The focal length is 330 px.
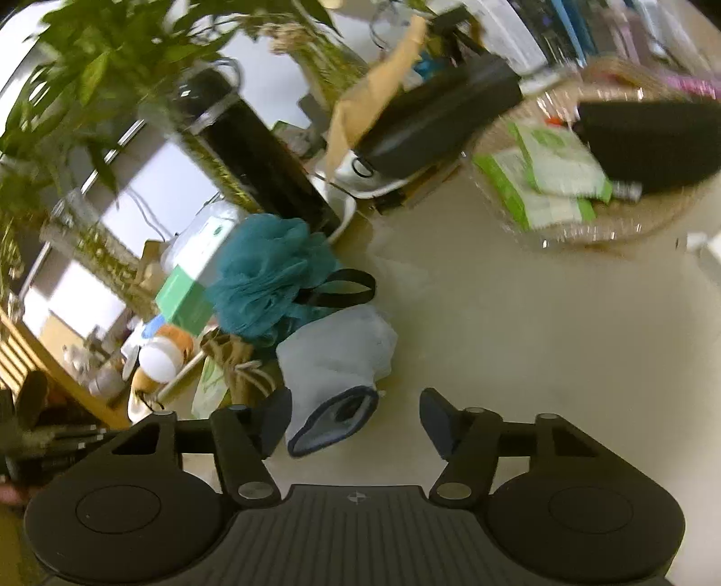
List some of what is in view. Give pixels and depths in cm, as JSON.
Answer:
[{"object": "pale blue sock", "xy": [334, 361], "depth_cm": 19.0}, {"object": "table", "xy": [518, 325], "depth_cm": 18.4}, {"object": "teal bath puff", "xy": [266, 275], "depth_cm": 23.8}]

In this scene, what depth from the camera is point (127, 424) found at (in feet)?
2.014

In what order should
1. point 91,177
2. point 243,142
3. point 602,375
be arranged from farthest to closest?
point 91,177 > point 243,142 > point 602,375

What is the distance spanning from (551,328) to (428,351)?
7.9cm

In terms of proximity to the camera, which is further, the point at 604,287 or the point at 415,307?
the point at 415,307

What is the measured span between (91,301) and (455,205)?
3.918ft

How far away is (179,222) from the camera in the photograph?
929mm

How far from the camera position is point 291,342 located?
0.215 metres

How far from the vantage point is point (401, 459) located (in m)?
0.176

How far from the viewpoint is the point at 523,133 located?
0.689ft

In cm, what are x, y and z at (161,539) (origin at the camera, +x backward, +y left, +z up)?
(-3.8, 3.1, -3.6)

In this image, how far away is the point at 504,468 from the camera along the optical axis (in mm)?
132

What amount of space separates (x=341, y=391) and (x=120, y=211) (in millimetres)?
1054

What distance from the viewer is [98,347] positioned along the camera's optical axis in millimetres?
856

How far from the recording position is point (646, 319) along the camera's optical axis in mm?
132

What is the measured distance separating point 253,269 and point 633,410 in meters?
0.258

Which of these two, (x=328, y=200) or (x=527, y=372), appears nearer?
(x=527, y=372)

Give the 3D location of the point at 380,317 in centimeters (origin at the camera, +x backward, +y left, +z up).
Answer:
(-21.5, -1.5, -0.2)
